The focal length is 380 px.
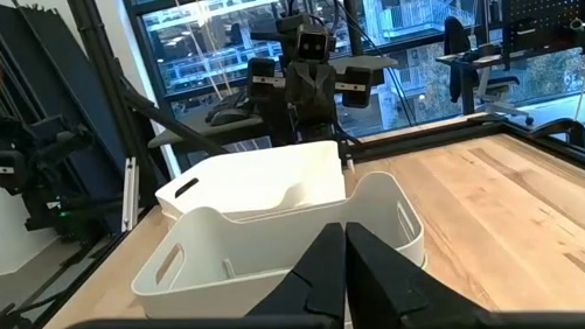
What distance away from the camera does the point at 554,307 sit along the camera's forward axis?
30.5cm

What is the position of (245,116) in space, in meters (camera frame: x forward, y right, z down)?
(1.189, -0.143, -0.150)

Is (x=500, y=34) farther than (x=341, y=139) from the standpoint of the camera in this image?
Yes

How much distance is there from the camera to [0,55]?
101.63 inches

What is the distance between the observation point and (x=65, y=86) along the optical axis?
2.948 meters

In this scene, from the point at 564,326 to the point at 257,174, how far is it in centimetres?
48.0

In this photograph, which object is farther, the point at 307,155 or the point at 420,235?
the point at 307,155

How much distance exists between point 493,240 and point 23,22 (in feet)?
11.152

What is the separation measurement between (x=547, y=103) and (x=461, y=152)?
3.419 metres

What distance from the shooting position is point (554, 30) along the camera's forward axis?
2.144 m

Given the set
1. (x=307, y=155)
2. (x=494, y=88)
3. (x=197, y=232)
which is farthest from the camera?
(x=494, y=88)

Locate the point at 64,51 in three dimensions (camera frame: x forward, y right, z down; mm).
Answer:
(3063, -1787, -885)

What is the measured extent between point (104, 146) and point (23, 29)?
0.964m

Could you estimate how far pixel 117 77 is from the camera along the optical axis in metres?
0.729

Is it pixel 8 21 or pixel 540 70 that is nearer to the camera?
pixel 8 21

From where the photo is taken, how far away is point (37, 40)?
9.352ft

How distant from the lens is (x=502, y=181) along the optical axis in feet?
1.763

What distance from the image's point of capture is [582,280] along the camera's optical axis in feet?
1.066

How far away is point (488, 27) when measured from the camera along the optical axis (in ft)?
10.704

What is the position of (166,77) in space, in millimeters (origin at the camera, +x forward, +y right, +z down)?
(3809, -1236, -856)

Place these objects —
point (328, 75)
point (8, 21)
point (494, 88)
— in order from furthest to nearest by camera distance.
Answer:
point (494, 88) → point (8, 21) → point (328, 75)

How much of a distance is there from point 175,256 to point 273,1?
3551mm

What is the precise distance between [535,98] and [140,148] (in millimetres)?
3700
